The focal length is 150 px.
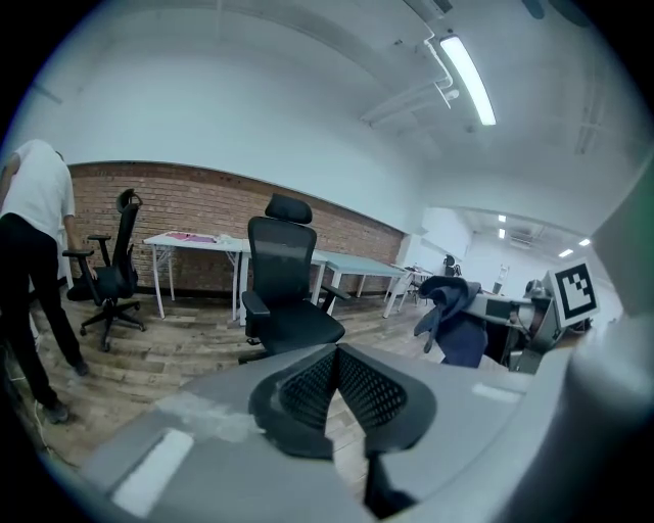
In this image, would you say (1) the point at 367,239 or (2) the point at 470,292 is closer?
(2) the point at 470,292

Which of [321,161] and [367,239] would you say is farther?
[367,239]

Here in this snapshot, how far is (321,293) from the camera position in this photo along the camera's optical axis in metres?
2.322

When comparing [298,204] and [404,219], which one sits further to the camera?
[404,219]

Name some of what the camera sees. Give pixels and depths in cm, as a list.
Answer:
- chair [289,291]: 104.4 cm

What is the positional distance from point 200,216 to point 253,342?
1.367 metres

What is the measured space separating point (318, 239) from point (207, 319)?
1569 mm

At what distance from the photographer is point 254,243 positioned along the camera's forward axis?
2.721 ft

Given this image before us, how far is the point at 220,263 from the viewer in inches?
58.00

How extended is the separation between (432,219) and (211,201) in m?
3.767

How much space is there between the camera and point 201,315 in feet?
3.928

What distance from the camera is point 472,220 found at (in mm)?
4246

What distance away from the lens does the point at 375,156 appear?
1.914 metres

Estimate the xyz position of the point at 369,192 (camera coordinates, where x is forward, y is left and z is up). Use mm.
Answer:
(2077, -524, 1124)

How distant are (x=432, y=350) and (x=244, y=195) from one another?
281.6 cm

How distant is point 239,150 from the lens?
1128 mm

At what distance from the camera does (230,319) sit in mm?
1310

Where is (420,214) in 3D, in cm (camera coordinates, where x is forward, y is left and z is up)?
(271.8, -172.3, 110.2)
